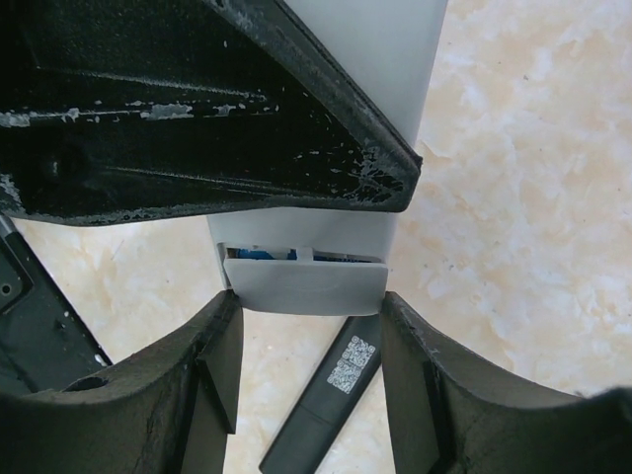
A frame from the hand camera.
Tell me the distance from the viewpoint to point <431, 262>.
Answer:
327 mm
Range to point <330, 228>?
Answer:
118 mm
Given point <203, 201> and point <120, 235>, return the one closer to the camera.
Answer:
Point <203, 201>
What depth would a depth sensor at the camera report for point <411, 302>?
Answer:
328 mm
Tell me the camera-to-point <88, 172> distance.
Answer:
87 mm
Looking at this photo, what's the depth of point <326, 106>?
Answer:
75 mm
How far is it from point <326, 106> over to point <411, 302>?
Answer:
273 mm
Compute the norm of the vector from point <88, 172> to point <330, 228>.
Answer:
60 mm
